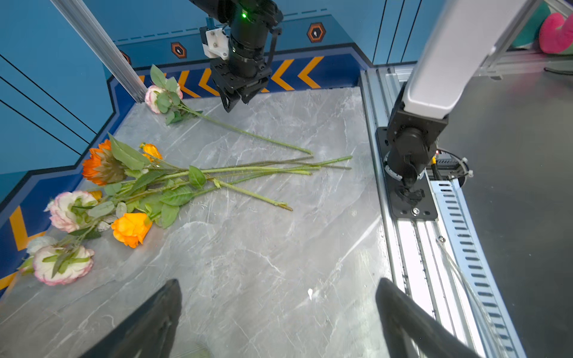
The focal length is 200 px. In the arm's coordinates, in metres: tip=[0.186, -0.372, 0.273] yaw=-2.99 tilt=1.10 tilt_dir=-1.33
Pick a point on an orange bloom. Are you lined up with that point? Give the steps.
Orange bloom: pixel (132, 226)
Where the gripper would land if lowered straight down: (306, 318)
Gap right in the image: about -0.312 m
Gap up in the image: about 0.138 m
Image right, in the arm's axes = (cos(yaw), sin(yaw)) = (cos(-2.99), sin(-2.99)) = (-0.989, -0.151)
Image up, in the arm's axes = (-sin(yaw), cos(yaw)) = (0.151, -0.989)
Move = gap right * image right + gap up * image up = -0.312 * (-0.989, -0.151) + 0.138 * (0.151, -0.989) = (0.329, -0.089) m
Target = tip + move = (0.186, -0.372) + (0.329, -0.089) = (0.515, -0.461) m
Distance to move = sqrt(0.329^2 + (-0.089)^2) = 0.341 m
Lined up (within 0.02 m)? 0.341 >= 0.02, so no
